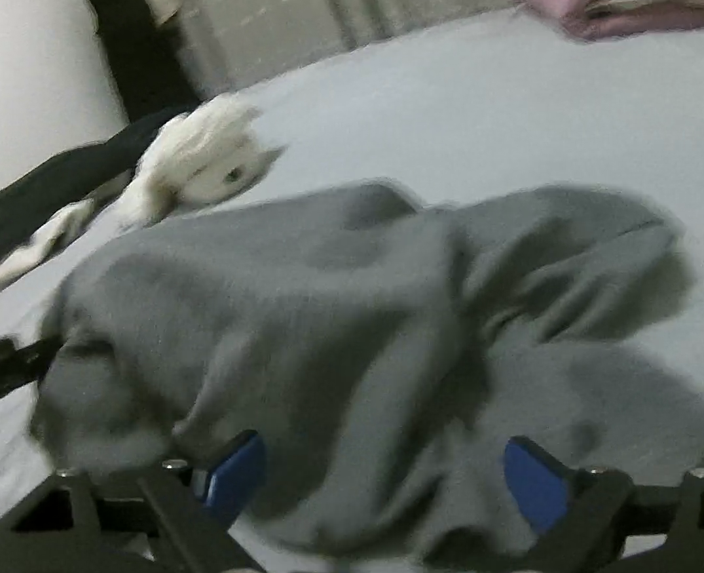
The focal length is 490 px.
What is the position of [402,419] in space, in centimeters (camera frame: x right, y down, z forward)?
(1.6, 4.2, 14.9)

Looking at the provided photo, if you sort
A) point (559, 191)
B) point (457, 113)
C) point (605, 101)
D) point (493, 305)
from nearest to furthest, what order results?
1. point (493, 305)
2. point (559, 191)
3. point (605, 101)
4. point (457, 113)

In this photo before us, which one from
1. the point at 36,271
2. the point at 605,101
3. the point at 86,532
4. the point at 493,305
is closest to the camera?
the point at 86,532

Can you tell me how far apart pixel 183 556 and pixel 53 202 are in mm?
979

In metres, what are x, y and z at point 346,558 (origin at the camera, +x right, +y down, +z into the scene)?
(-0.003, 0.092, 0.147)

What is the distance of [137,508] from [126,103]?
265.2cm

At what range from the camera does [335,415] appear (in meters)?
0.157

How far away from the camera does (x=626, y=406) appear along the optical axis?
159mm

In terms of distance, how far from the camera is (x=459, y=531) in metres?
0.132

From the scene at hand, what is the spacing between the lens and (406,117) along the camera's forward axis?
0.574 metres

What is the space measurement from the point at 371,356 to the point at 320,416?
26mm

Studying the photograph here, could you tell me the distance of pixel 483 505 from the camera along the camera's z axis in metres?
0.134

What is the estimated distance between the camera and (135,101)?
224.4 cm

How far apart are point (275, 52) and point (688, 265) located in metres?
2.423

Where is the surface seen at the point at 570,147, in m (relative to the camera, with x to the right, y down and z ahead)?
(0.178, -0.118, 0.362)

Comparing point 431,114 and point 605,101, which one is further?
point 431,114

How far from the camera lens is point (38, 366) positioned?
196mm

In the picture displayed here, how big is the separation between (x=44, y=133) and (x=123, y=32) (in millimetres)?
670

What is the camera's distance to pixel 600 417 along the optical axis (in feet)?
0.527

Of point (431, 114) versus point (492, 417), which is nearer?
point (492, 417)

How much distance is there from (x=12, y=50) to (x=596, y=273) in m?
2.488

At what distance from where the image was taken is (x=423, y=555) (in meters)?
0.133
